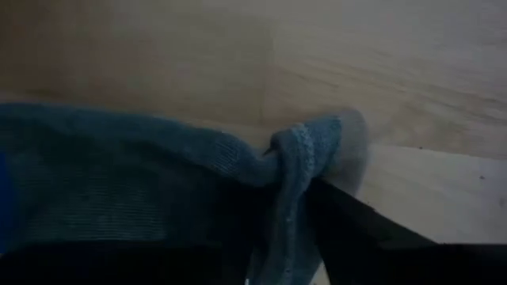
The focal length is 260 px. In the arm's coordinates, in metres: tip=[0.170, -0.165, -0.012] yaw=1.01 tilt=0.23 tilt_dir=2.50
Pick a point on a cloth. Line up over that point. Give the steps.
Cloth: pixel (305, 158)
Spot straight below the gripper: (281, 187)
Gap right in the picture ≈ 0.005 m
Gap up in the picture ≈ 0.018 m
Picture right, in the arm's axes = (cos(yaw), sin(yaw)) = (cos(1.01), sin(1.01)) = (0.532, 0.847)
Picture up, in the arm's axes = (-sin(yaw), cos(yaw)) = (-0.847, 0.532)
Move = gap right * picture right + gap up * picture up = 0.005 * (0.532, 0.847) + 0.018 * (-0.847, 0.532) = (-0.013, 0.014) m
New position = tip + move = (0.170, -0.165) + (-0.013, 0.014) = (0.157, -0.151) m
Distance to move = sqrt((-0.013)^2 + 0.014^2) = 0.019 m
Already lined up (within 0.02 m)? 0.019 < 0.02, so yes
